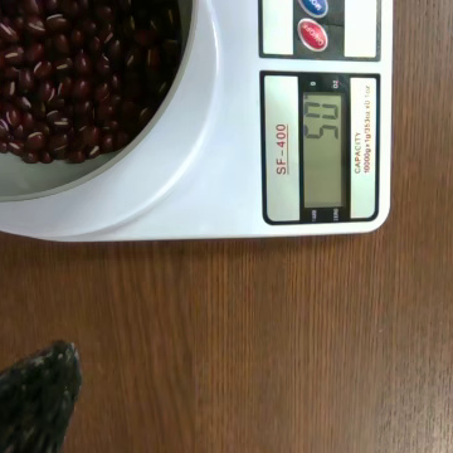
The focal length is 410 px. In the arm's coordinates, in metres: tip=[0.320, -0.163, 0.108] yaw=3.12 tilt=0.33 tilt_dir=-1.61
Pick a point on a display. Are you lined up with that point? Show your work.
Display: at (324, 190)
Where the gripper would land: (273, 264)
Offset right in the picture ≈ 0.023 m
Offset up in the picture ≈ 0.040 m
Picture right, in the arm's axes = (cos(yaw), sin(yaw)) = (cos(3.12), sin(3.12)) = (-1.000, 0.022)
Picture up, in the arm's axes = (-sin(yaw), cos(yaw)) = (-0.022, -1.000)
Move = offset right · picture right + offset up · picture up = 0.023 · (-1.000, 0.022) + 0.040 · (-0.022, -1.000) = (-0.024, -0.039) m
Goal = tip + move = (0.320, -0.163) + (-0.024, -0.039) = (0.296, -0.202) m
Length of the move = √((-0.024)² + (-0.039)²) = 0.046 m
Lined up (within 0.02 m)? 0.046 ≥ 0.02, so no
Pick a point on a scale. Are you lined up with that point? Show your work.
Scale: at (257, 162)
Where the gripper would land: (273, 264)
Offset right in the picture ≈ -0.008 m
Offset up in the picture ≈ 0.052 m
Picture right, in the arm's axes = (cos(yaw), sin(yaw)) = (cos(3.12), sin(3.12)) = (-1.000, 0.022)
Picture up, in the arm's axes = (-sin(yaw), cos(yaw)) = (-0.022, -1.000)
Move = offset right · picture right + offset up · picture up = -0.008 · (-1.000, 0.022) + 0.052 · (-0.022, -1.000) = (0.007, -0.052) m
Goal = tip + move = (0.320, -0.163) + (0.007, -0.052) = (0.327, -0.215) m
Length of the move = √(0.007² + (-0.052)²) = 0.052 m
Lined up (within 0.02 m)? 0.052 ≥ 0.02, so no
